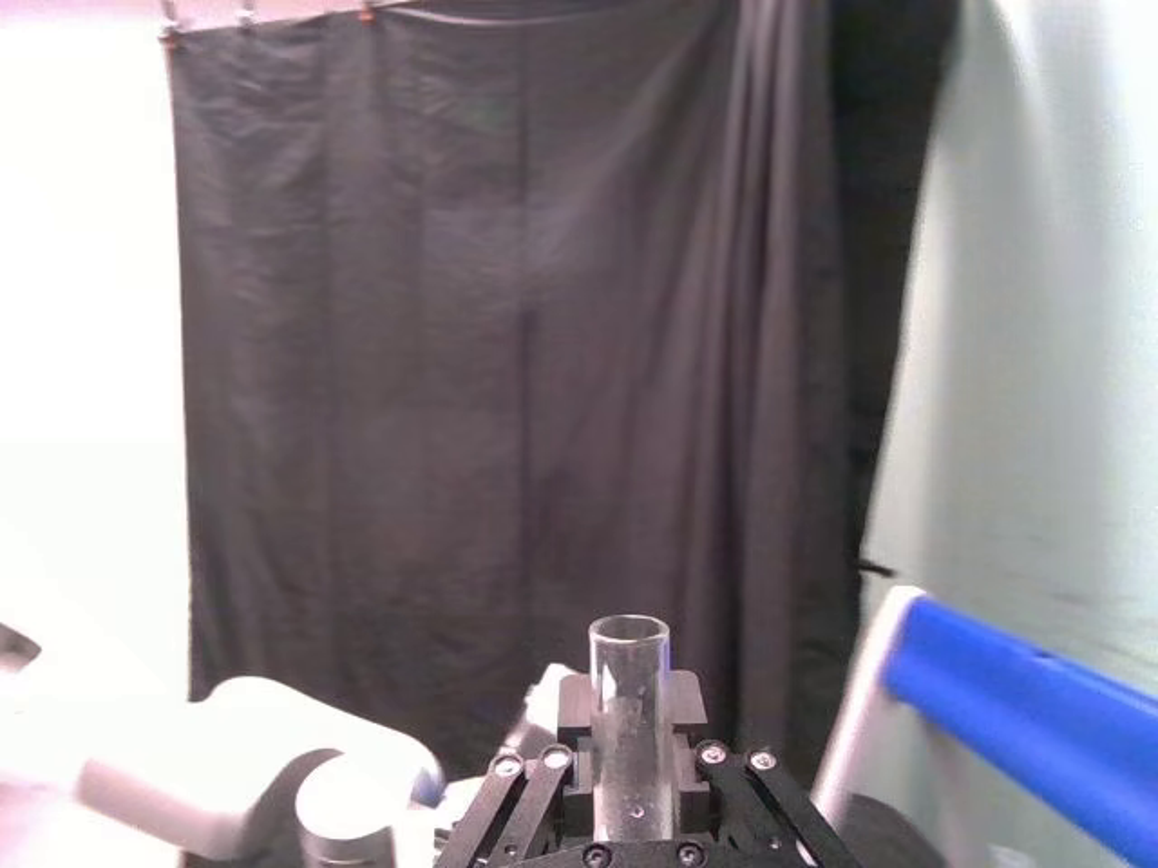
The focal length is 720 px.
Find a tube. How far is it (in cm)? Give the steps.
Location: (634, 782)
Endpoints: (593, 729), (671, 726)
Size in pixels = √((671 - 593)² + (729 - 726)²) = 78 px
True size ≈ 1.6 cm
Distance = focal length × true size / size in pixels = 720 × 1.6 / 78 = 14.8 cm
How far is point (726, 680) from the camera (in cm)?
103.7
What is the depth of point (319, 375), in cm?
131.0
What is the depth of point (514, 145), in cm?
124.6
